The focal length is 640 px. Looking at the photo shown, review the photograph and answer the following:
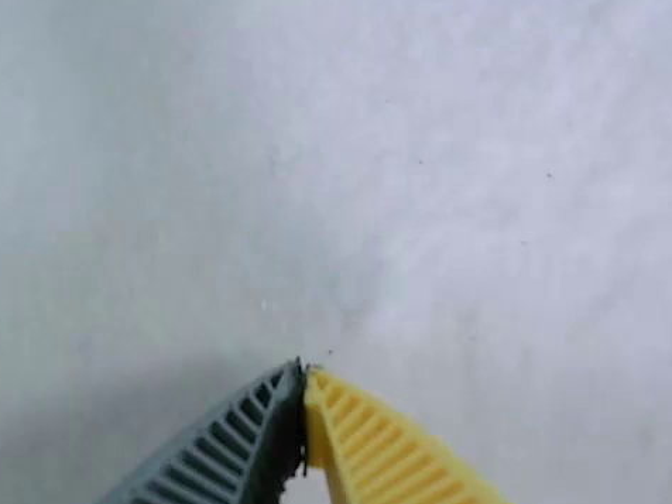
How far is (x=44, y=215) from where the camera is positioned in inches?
6.00

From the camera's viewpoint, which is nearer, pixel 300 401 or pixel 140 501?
pixel 140 501

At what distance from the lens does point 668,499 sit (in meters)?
0.137

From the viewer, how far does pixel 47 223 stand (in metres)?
0.152

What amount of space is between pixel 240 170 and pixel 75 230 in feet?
0.136

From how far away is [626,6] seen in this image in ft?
0.528

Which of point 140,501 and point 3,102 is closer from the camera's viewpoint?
point 140,501

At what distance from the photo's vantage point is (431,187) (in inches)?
6.00

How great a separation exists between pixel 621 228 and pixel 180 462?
0.111m

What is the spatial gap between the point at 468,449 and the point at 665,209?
0.240 ft

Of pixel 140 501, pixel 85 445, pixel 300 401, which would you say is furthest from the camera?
pixel 85 445

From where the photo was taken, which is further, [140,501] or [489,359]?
[489,359]

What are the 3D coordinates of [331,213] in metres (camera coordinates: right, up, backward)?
(-0.001, 0.009, -0.152)

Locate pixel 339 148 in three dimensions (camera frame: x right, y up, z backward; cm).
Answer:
(0.1, 2.5, -15.5)

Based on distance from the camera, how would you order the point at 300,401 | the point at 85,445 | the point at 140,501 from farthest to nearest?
the point at 85,445
the point at 300,401
the point at 140,501

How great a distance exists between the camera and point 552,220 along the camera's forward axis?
0.493 ft

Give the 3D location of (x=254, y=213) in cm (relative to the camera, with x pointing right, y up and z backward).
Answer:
(-1.9, 0.9, -15.2)

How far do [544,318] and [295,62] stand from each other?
86mm

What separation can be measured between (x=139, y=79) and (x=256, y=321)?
67 mm

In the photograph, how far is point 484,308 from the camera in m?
0.146

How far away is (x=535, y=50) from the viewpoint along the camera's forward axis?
0.522ft

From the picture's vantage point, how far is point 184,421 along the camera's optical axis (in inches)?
5.61
